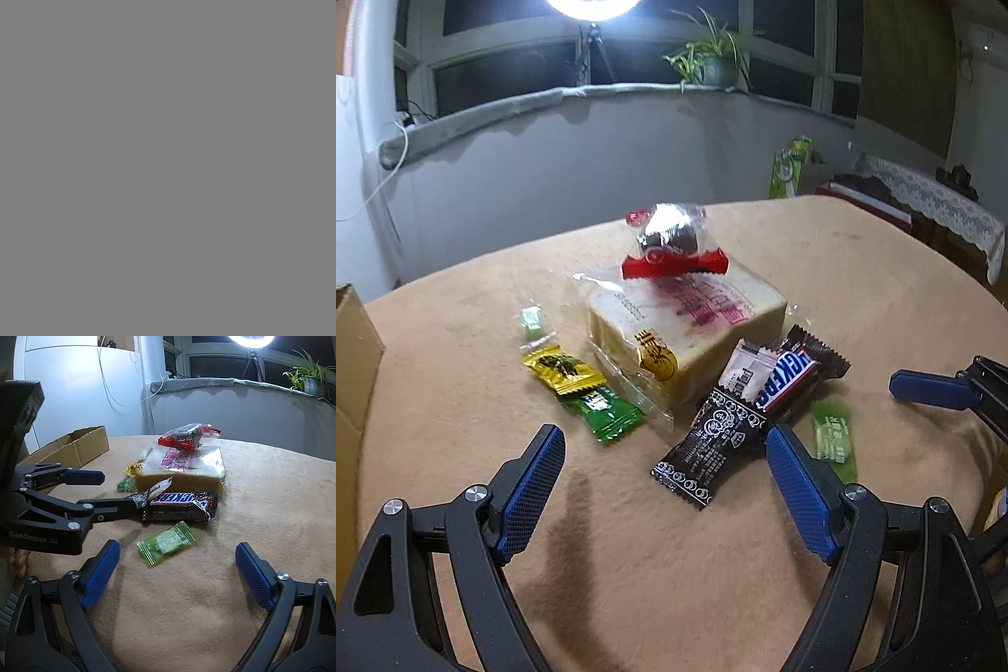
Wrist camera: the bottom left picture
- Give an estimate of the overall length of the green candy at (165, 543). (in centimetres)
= 4.8
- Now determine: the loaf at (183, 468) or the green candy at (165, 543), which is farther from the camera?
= loaf
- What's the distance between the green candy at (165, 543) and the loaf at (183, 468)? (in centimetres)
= 8.7
